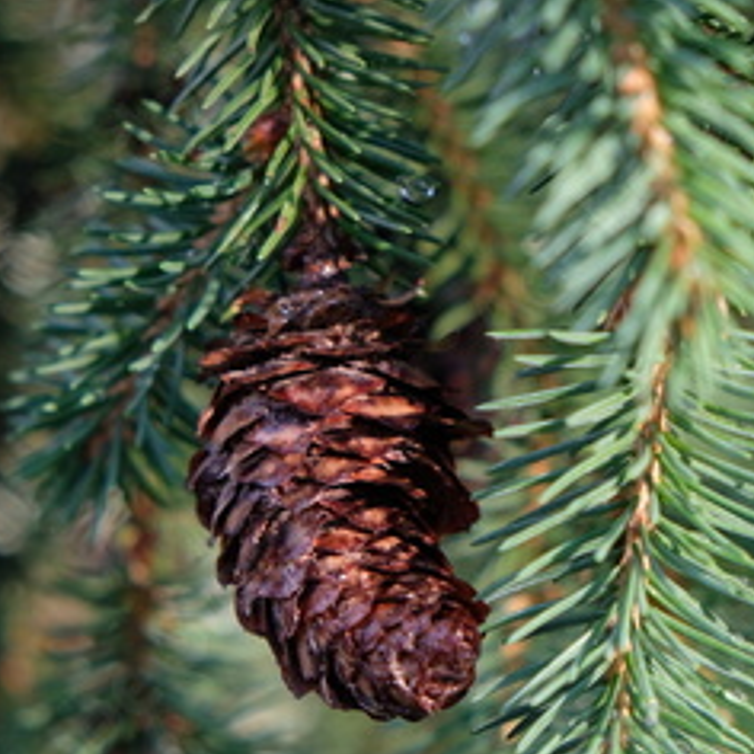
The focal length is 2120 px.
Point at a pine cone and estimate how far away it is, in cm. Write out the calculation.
Position in the image: (340, 500)
Opposite edges: (292, 292), (394, 717)
Size in pixels = √((394 - 292)² + (717 - 292)²) = 437 px
Physical size ≈ 5.2 cm
Distance from the camera = focal length × physical size / size in pixels = 2120 × 5.2 / 437 = 25.2 cm
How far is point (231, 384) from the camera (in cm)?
25.6
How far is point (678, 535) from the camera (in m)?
0.24
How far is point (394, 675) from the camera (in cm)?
23.9
